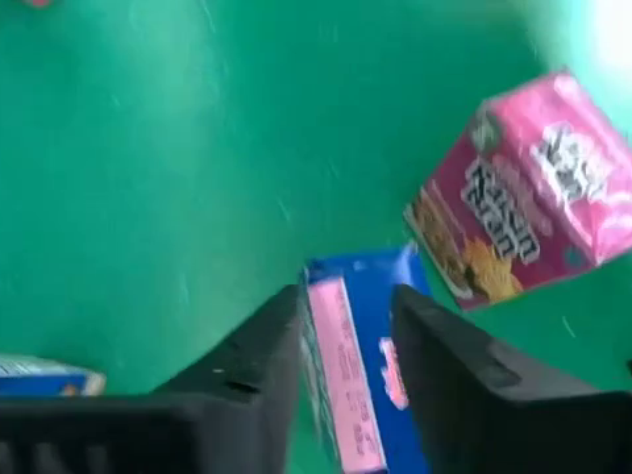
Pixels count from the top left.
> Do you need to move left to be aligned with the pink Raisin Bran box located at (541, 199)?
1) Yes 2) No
2
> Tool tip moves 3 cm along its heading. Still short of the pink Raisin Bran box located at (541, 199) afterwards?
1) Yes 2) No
1
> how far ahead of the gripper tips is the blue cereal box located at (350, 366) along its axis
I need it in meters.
0.006 m
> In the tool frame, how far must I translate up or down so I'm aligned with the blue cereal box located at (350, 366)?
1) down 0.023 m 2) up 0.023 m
1
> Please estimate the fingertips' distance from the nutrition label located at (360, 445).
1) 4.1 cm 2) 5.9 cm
1
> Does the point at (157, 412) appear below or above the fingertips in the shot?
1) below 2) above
1
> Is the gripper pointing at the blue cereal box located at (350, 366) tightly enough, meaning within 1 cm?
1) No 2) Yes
1
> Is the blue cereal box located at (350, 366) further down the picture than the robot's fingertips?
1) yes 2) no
1
